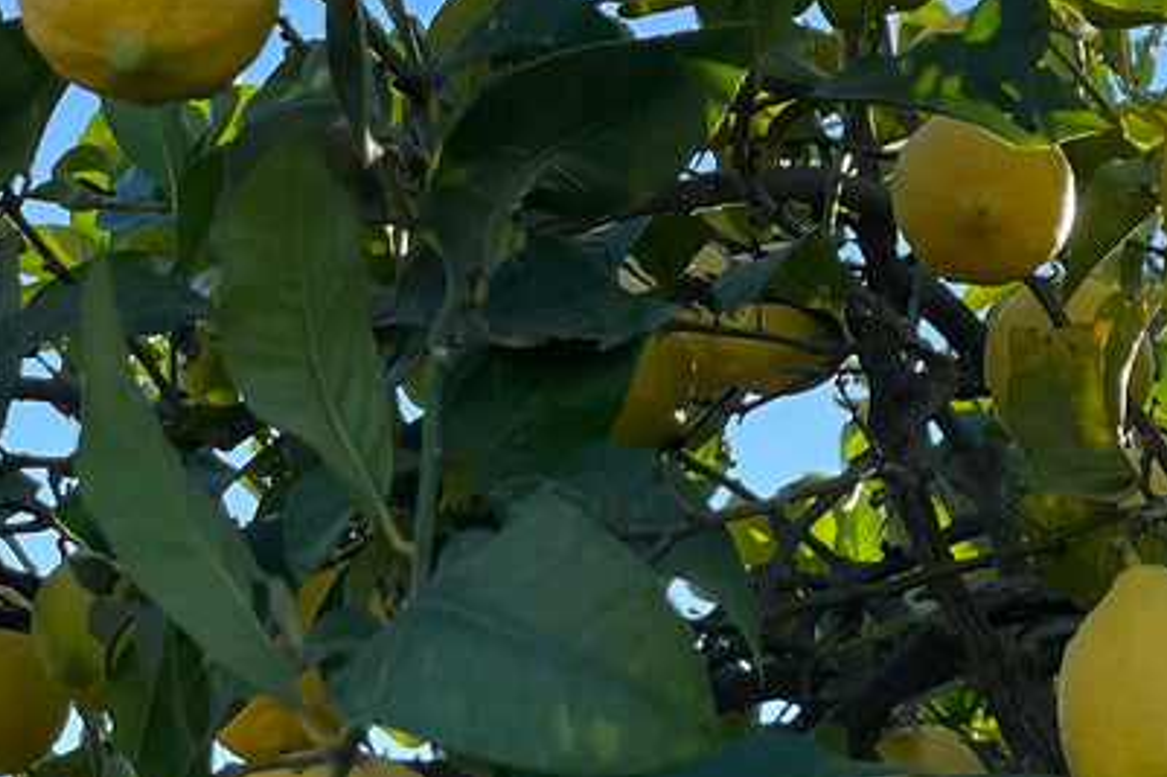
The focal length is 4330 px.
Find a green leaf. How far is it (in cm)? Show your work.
Pixel: (307, 315)
Edges: (263, 152), (362, 513)
Size in pixels = sqrt((362 - 263)^2 + (513 - 152)^2) = 374 px
Actual size ≈ 8.5 cm
Distance = focal length * actual size / size in pixels = 4330 * 8.5 / 374 = 98.4 cm
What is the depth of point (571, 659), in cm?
91.4
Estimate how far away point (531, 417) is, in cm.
109.5
